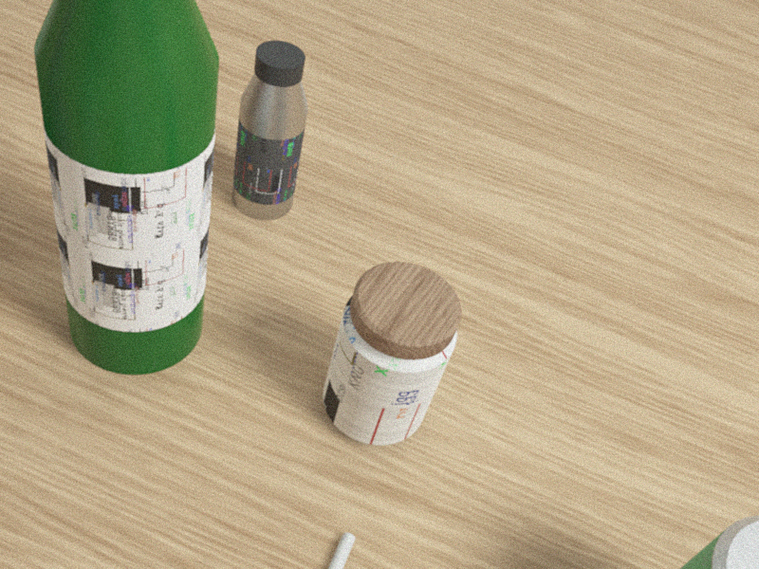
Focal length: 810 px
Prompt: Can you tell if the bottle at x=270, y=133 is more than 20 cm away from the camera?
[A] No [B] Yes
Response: B

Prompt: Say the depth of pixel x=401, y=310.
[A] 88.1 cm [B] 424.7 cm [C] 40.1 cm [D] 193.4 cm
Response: C

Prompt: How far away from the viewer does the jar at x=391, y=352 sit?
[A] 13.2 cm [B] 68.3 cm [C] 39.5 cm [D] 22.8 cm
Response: C

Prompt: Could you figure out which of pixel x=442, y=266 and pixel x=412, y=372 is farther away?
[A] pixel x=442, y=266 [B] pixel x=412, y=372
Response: A

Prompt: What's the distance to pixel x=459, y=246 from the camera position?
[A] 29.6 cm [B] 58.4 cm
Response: B

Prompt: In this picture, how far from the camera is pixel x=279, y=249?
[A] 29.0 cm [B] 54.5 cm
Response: B

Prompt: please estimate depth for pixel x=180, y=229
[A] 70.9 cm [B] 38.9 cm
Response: B

